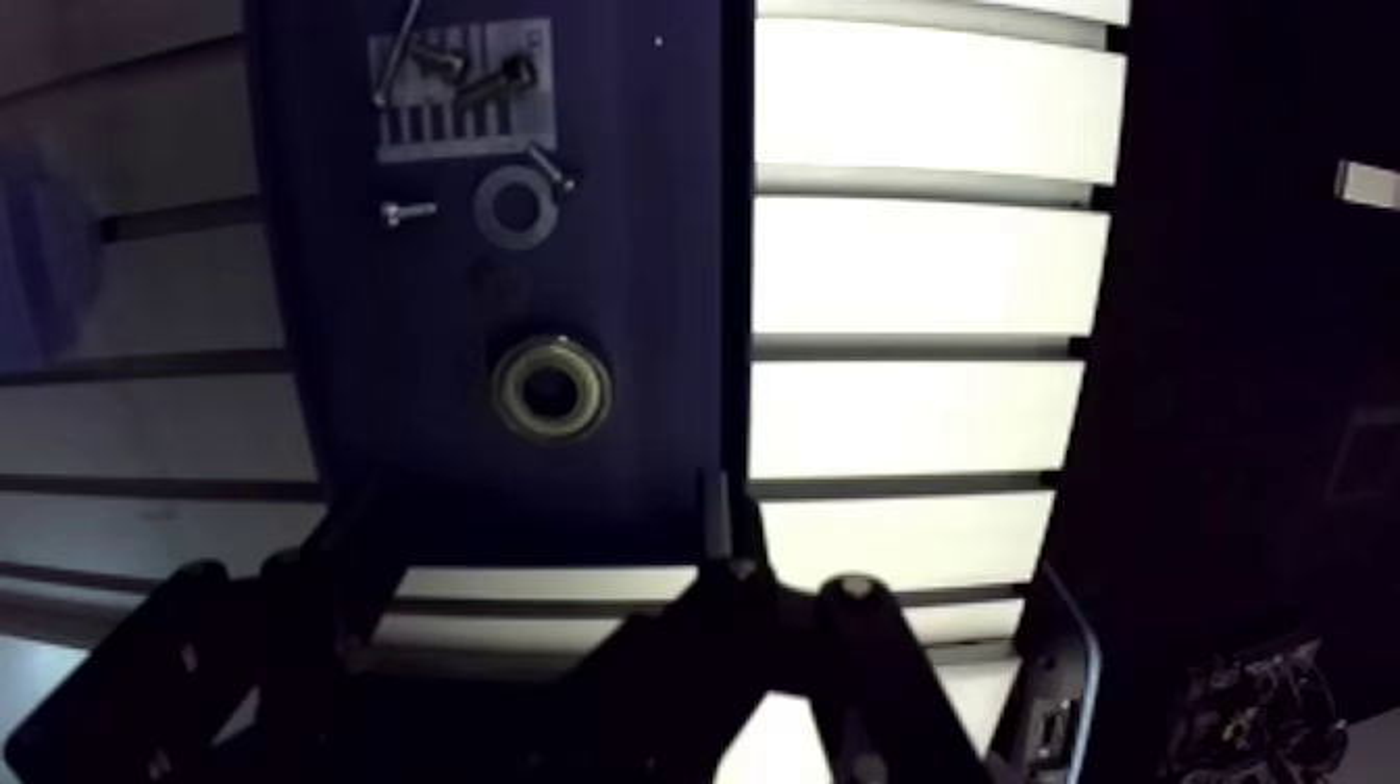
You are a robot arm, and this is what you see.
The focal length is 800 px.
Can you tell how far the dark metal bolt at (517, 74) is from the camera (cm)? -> 18.4 cm
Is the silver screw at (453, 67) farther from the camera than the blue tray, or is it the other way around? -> the blue tray
